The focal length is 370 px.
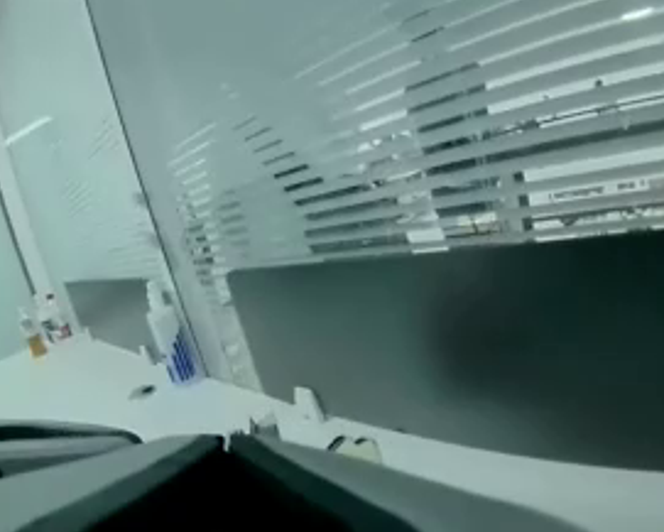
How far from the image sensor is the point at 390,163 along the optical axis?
391mm

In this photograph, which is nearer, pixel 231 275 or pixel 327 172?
pixel 327 172

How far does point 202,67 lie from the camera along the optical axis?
478mm

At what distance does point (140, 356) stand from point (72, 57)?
0.819 metres

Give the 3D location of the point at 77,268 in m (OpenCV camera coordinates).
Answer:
(-0.853, 0.018, 1.052)

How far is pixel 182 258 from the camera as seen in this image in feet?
2.214

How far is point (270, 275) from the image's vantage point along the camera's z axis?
51.2 cm

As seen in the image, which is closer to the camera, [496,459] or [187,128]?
[496,459]

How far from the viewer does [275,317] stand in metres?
0.531

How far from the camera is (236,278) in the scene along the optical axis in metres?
0.558

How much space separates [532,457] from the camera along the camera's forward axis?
36.2 cm

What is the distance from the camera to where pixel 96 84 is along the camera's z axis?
24.92 inches

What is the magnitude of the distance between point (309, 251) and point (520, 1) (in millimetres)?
349

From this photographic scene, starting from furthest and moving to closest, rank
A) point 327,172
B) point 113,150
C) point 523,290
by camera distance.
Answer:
point 113,150 → point 327,172 → point 523,290

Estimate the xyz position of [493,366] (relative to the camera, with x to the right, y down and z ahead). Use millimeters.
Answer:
(160, 97, 362)

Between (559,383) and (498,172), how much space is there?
0.197 metres

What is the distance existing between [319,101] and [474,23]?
18.3 centimetres

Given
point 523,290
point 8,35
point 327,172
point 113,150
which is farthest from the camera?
point 8,35

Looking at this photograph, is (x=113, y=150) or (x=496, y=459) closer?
(x=496, y=459)

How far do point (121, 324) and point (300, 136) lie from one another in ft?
2.745

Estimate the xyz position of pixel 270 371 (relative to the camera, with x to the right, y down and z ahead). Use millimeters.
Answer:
(-93, 170, 579)

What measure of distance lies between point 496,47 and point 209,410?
66.2 cm

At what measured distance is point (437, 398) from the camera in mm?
412
